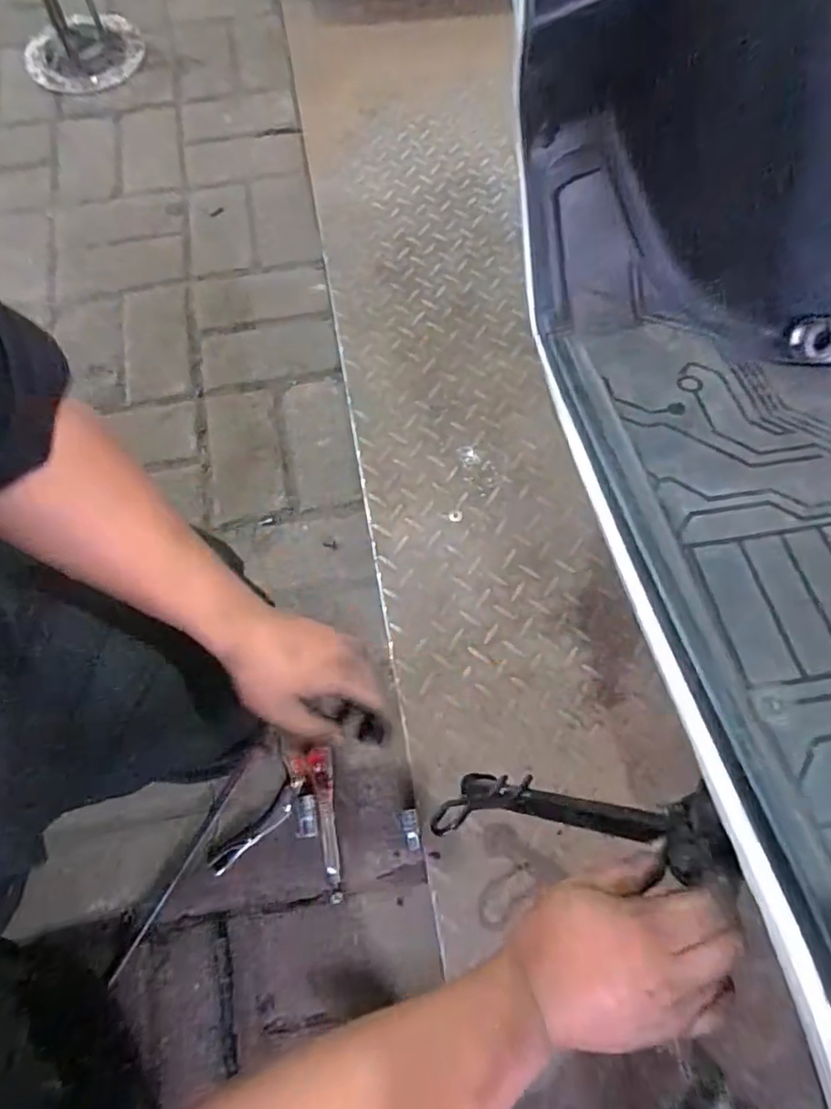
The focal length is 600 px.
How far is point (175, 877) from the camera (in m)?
0.619
